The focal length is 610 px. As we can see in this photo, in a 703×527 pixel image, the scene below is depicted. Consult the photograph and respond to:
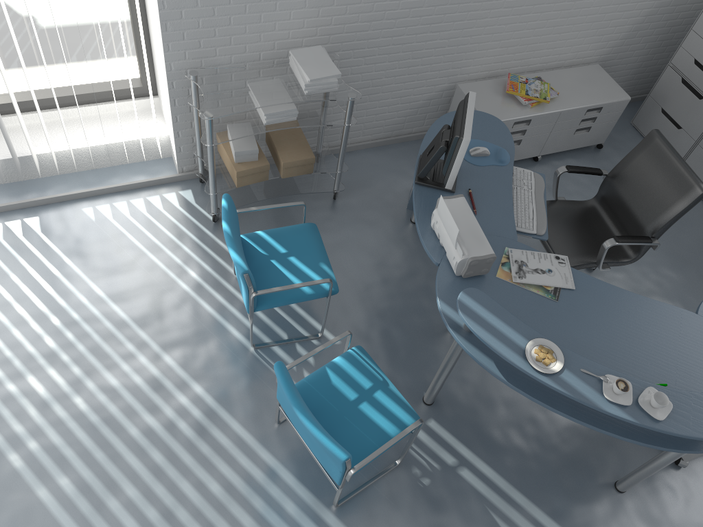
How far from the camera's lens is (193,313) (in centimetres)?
337

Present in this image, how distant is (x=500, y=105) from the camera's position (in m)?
4.10

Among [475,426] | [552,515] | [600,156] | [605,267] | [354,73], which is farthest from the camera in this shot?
[600,156]

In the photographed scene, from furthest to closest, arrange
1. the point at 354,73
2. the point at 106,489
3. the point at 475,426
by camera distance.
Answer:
the point at 354,73
the point at 475,426
the point at 106,489

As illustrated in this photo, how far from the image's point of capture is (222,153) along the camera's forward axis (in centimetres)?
364

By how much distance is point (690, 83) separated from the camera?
442cm

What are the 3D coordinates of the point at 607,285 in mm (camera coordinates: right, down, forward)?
(1218, 106, 2899)

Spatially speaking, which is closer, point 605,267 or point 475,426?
point 475,426

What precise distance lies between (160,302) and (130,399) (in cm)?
58

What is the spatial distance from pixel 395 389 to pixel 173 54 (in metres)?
2.10

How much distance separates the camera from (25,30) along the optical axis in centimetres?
345

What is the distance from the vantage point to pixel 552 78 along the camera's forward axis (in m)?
4.38

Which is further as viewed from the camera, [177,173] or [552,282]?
[177,173]

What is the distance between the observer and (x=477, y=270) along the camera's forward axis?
278cm

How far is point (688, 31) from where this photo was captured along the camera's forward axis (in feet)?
14.2

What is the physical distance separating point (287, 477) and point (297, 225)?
130 centimetres

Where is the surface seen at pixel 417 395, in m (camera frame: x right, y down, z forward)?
(0.35, 0.71, 3.26)

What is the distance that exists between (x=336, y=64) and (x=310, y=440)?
212cm

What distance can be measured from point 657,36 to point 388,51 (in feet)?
7.64

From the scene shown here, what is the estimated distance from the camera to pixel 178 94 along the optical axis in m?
3.46

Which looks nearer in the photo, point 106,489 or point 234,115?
point 106,489

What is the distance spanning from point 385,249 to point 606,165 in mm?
2016

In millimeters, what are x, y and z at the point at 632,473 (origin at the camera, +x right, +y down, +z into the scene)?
(1368, 1021, 2963)
